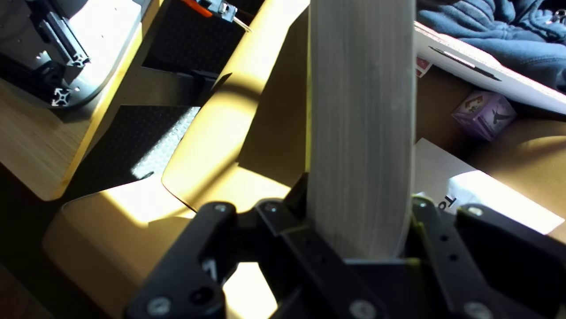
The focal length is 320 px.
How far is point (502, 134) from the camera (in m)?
0.507
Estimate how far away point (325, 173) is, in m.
0.119
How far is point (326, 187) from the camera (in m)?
0.120
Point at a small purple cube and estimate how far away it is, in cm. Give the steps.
Position in the image: (486, 114)
Edges: (468, 97), (501, 130)
Size in pixels = √((501 − 468)² + (130 − 97)²) = 47 px
True size ≈ 8.2 cm
Depth = focal length × true size / size in pixels = 320 × 8.2 / 47 = 55.8 cm
